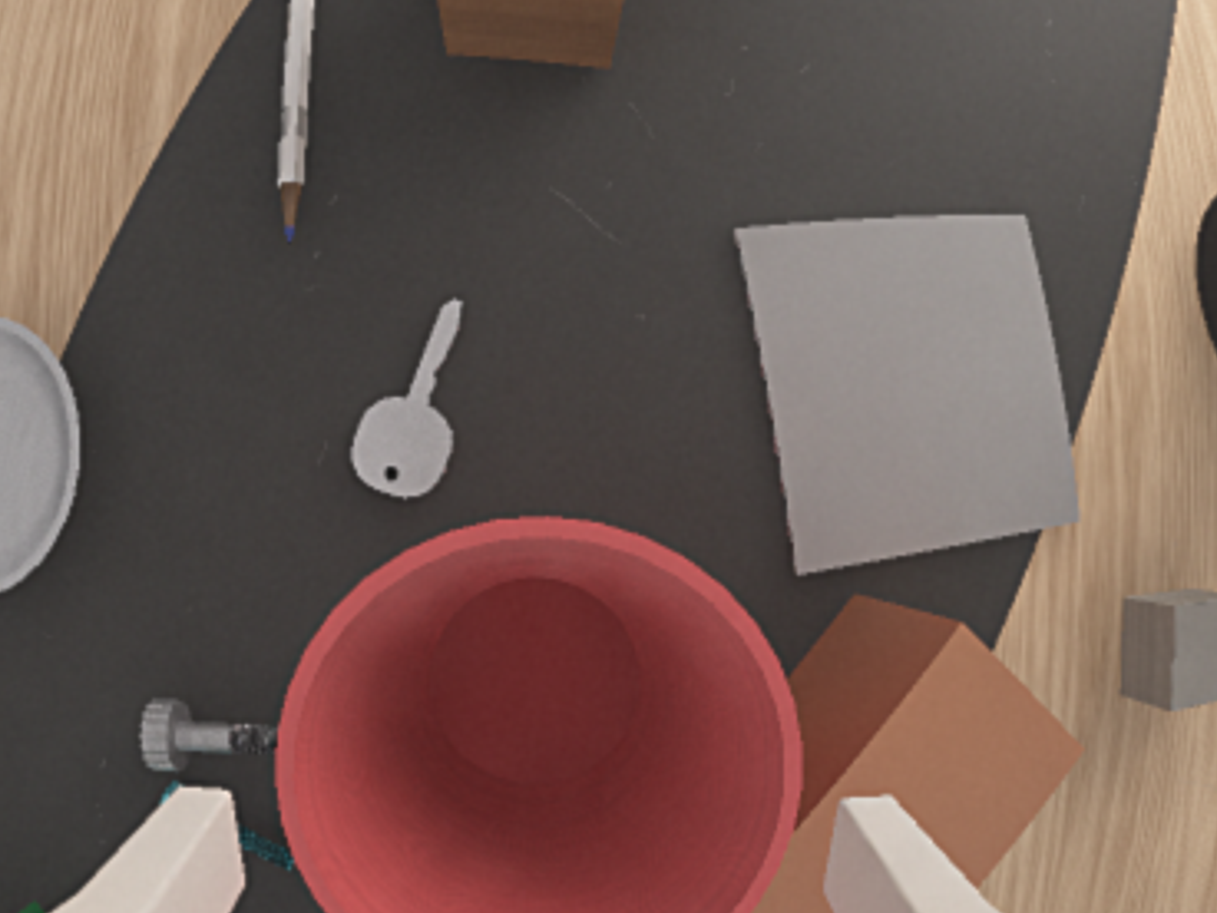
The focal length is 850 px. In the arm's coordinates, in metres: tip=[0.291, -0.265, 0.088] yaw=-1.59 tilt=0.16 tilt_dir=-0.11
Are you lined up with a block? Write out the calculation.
Block: pixel (914, 745)
Going straight down, the gripper lands at: (530, 687)
Gap right in the image ~ 0.079 m
Gap up in the image ~ -0.001 m
Image right, in the arm's axes = (cos(yaw), sin(yaw)) = (cos(-1.59), sin(-1.59)) = (-0.019, -1.000)
Image up, in the arm's axes = (-sin(yaw), cos(yaw)) = (1.000, -0.019)
Move = gap right * image right + gap up * image up = 0.079 * (-0.019, -1.000) + (-0.001) * (1.000, -0.019) = (-0.003, -0.079) m
New position = tip + move = (0.291, -0.265) + (-0.003, -0.079) = (0.288, -0.344) m
Length of the move = sqrt((-0.003)**2 + (-0.079)**2) = 0.079 m
Lined up (within 0.02 m)? 0.079 >= 0.02, so no
